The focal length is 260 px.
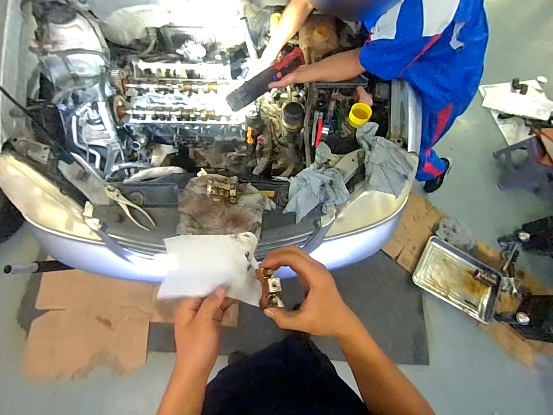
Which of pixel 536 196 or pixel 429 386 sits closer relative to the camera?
pixel 429 386

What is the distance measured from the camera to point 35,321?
147.5 cm

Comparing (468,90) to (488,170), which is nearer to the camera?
(468,90)

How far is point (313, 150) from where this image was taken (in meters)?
0.93

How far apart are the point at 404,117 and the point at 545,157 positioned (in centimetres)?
142.8

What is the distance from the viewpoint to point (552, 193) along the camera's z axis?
1.68 m

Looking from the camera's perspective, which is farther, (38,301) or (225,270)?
(38,301)

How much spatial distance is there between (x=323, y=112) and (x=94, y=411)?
1.81m

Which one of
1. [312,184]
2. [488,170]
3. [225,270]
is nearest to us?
[225,270]

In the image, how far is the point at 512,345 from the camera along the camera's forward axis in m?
1.36

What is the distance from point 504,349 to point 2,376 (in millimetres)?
2645

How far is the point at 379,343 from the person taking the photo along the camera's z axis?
160.6cm

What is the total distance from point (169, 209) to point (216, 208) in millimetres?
173

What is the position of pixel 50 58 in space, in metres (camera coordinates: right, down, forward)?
(-0.824, -0.544, 0.958)

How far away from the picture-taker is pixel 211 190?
2.651ft

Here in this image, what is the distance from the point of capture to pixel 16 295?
1.47 m

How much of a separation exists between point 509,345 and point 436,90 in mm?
1376

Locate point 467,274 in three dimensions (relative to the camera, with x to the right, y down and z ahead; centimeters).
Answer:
(112.5, 39.5, 154.6)

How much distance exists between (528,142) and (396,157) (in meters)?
1.54

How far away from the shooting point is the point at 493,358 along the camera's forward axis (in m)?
1.39

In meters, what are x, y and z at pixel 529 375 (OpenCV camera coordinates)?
(1.305, 0.867, 1.353)

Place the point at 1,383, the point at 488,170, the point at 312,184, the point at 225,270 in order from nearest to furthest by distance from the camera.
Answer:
the point at 225,270, the point at 312,184, the point at 1,383, the point at 488,170

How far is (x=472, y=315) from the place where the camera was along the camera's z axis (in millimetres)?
1409
